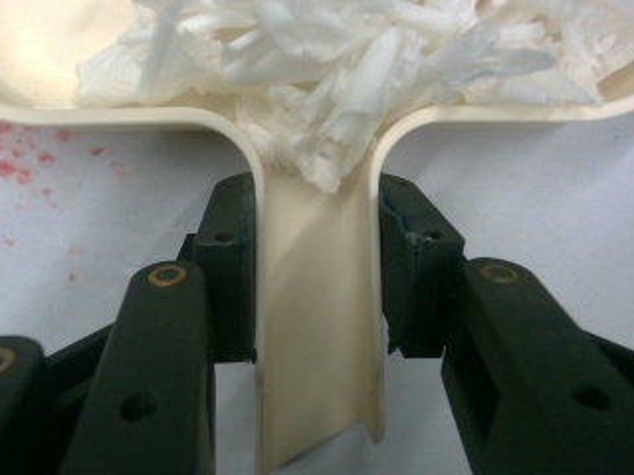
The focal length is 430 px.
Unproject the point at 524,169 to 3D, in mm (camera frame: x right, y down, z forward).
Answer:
(51, -17, 109)

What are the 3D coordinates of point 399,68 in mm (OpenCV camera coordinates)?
(15, -31, 81)

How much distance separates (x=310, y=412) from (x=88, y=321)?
0.195ft

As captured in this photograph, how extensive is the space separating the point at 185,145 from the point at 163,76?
0.079ft

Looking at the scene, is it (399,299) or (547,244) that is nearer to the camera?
(399,299)

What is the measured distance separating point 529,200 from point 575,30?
0.04 m

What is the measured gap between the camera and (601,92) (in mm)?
92

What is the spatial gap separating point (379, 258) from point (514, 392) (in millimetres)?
36

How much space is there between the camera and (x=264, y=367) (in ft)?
0.28

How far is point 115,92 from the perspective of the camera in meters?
0.08

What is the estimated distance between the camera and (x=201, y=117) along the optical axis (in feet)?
0.26

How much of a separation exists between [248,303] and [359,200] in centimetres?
3.3

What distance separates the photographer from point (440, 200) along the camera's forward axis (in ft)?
0.35

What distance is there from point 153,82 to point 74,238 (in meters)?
0.05

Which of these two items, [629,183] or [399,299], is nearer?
[399,299]

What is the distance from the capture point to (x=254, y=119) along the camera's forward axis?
87 mm

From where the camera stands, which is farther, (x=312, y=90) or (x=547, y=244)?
(x=547, y=244)

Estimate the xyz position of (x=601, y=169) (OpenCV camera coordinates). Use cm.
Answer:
(7.0, -1.7, 11.0)

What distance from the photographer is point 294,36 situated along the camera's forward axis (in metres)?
0.08

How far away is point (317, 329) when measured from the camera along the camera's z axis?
0.296 ft

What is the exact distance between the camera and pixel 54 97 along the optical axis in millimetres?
90
